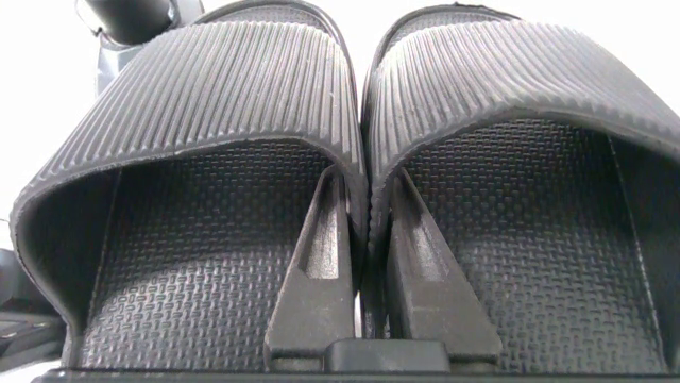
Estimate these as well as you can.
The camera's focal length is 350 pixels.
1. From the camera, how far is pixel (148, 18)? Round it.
39 centimeters
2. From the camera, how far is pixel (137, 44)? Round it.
39 centimeters
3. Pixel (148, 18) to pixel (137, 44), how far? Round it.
3 centimeters
